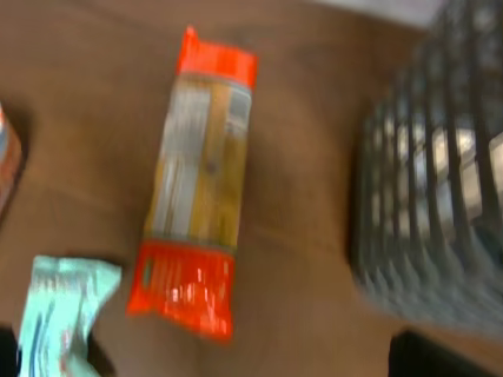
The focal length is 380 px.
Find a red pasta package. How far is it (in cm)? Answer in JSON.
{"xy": [189, 247], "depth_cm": 33.6}
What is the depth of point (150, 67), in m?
0.440
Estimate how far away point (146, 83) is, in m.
0.432
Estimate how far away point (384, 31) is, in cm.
51.3
